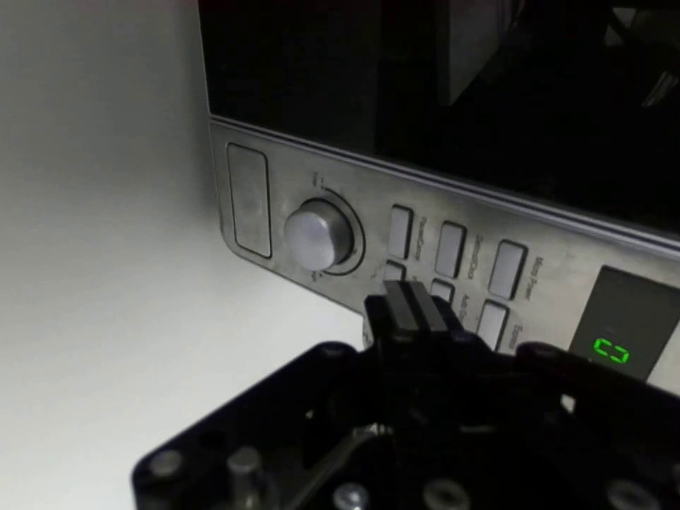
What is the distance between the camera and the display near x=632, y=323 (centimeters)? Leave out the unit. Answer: 16.8
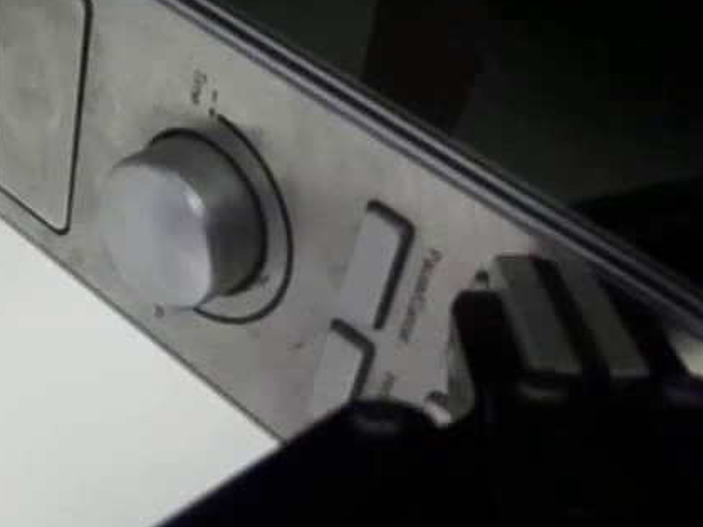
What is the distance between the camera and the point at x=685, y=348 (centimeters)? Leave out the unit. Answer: 17.0
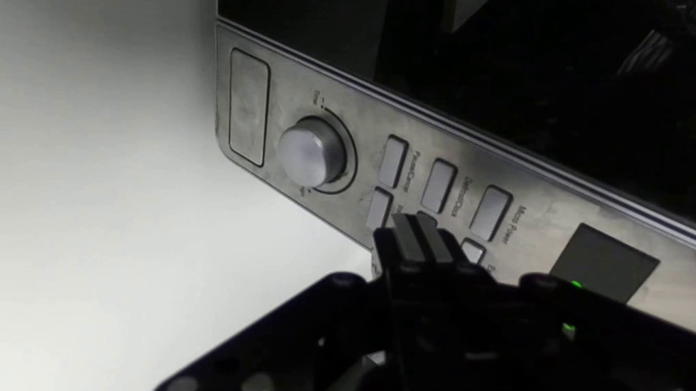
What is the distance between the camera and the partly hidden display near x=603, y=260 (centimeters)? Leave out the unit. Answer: 16.7
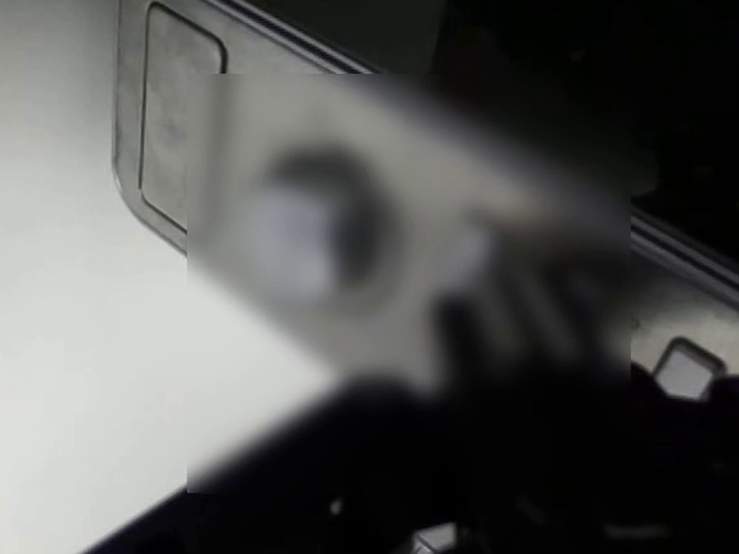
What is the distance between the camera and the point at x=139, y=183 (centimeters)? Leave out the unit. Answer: 25.5
